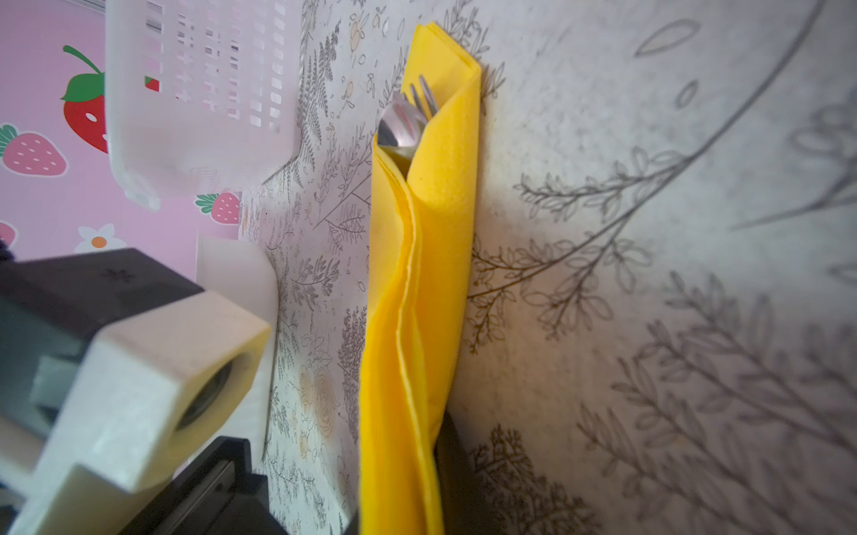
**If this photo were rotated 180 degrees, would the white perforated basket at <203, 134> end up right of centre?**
yes

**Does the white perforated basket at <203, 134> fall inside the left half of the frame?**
yes

